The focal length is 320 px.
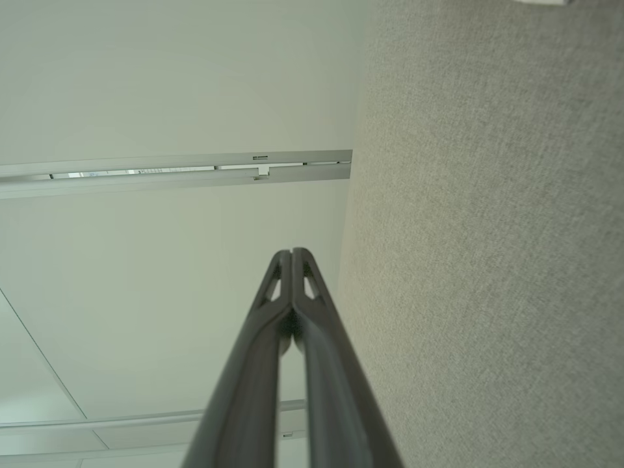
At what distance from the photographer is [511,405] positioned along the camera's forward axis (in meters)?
0.178

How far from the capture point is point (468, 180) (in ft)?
0.648

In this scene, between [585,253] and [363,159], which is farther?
[363,159]

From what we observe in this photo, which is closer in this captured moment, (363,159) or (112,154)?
(363,159)

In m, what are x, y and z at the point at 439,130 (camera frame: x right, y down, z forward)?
(0.084, -0.070, 0.223)

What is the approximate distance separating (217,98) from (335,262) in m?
0.525

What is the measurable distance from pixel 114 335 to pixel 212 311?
0.971 ft

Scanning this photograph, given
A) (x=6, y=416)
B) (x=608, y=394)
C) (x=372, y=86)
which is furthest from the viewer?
(x=6, y=416)

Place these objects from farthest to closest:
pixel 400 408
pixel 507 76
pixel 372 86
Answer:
pixel 372 86
pixel 400 408
pixel 507 76

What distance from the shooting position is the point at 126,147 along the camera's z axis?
0.656 metres

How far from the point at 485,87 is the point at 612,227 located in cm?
9.5

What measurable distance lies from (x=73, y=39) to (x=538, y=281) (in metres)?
0.767

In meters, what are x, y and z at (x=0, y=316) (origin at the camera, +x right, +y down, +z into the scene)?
(-0.849, 0.228, 0.776)

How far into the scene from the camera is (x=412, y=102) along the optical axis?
0.257 meters

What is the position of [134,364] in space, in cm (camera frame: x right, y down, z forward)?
(-56.3, 41.6, 96.0)

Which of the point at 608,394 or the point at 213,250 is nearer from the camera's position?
the point at 608,394

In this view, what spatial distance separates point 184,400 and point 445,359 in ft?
3.742

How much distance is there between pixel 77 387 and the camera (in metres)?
0.964

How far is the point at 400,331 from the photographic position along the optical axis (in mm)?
294

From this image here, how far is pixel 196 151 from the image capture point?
69.6cm

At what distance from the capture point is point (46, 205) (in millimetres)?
665

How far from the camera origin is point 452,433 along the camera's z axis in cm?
22.8

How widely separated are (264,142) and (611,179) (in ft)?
2.185
